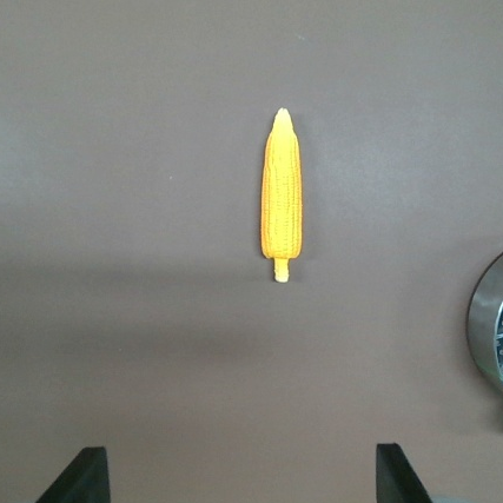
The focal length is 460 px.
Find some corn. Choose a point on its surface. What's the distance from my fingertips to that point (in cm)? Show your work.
Where the fingertips would meet: pixel (243, 450), depth ≈ 16.4 cm
Corn: pixel (283, 173), depth ≈ 53.8 cm
Forward = object depth - fingertip depth = 53.8 - 16.4 = 37.4 cm
Right of the fingertips ≈ 2.2 cm
Down from the fingertips ≈ -19.0 cm
Total distance = sqrt(forward^2 + right^2 + down^2) = sqrt(37.4^2 + 2.2^2 + (-19.0)^2) = 42.0 cm
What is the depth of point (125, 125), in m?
0.571
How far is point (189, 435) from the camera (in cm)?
63.1
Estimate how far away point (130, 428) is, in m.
0.632
